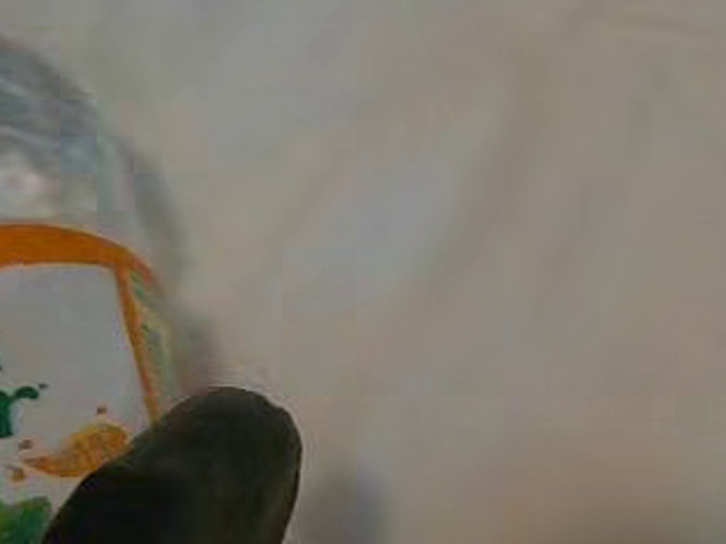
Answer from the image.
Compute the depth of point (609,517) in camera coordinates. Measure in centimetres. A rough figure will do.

Its depth is about 13 cm.

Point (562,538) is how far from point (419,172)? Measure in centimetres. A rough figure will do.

It's about 7 cm.

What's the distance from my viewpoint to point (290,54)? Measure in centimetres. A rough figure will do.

20 cm.

